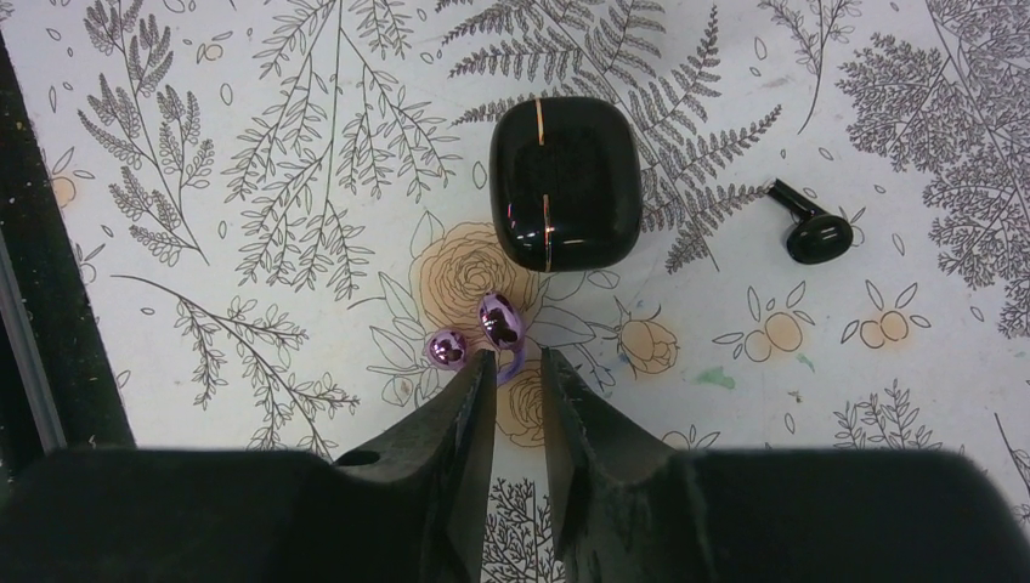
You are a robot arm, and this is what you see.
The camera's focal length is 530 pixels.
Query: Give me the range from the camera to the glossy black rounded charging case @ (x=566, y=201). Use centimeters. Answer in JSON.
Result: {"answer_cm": 14.8}
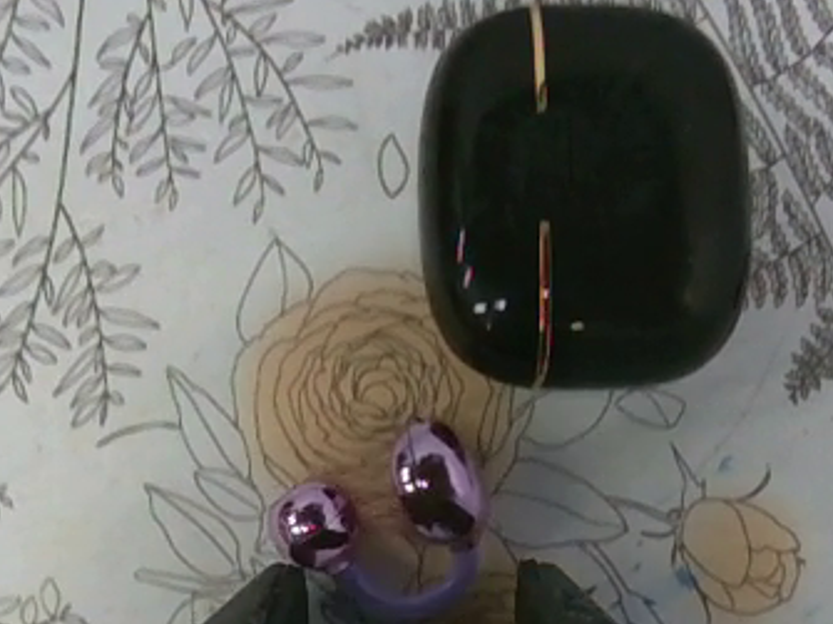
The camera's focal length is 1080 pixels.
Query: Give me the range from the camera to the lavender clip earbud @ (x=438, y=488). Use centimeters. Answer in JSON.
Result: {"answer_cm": 15.3}
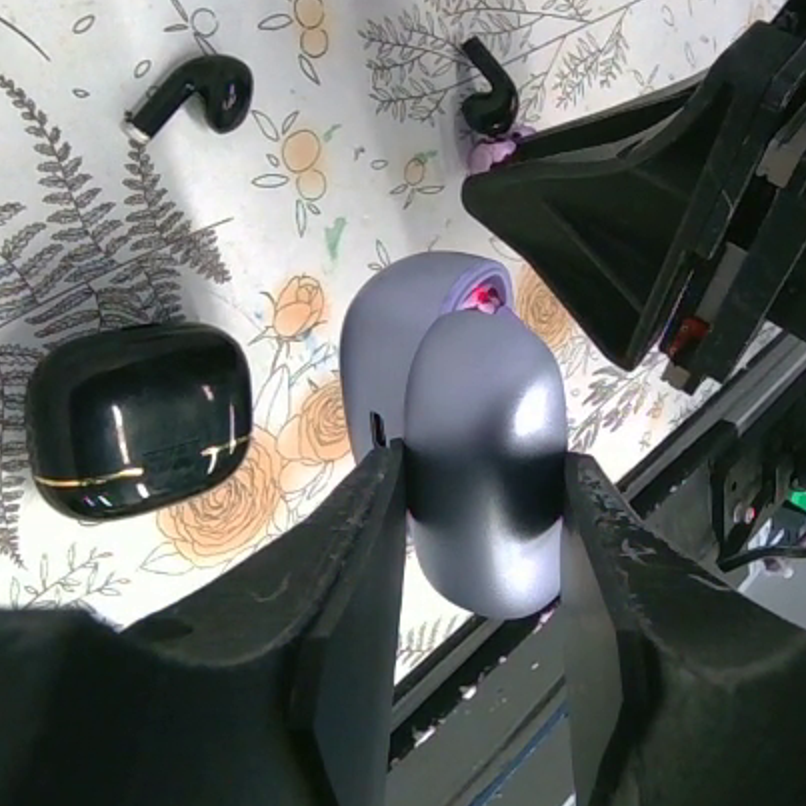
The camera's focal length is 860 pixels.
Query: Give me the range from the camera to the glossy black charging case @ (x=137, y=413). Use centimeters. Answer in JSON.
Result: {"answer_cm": 19.4}
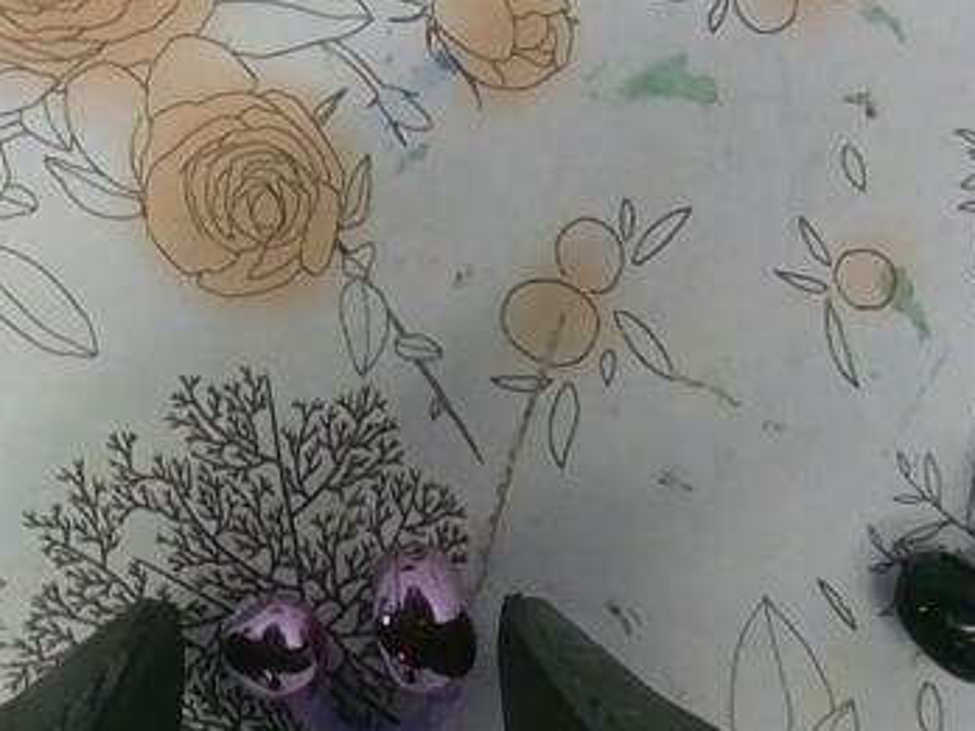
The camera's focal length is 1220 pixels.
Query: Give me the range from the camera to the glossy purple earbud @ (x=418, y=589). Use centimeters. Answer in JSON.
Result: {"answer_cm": 14.3}
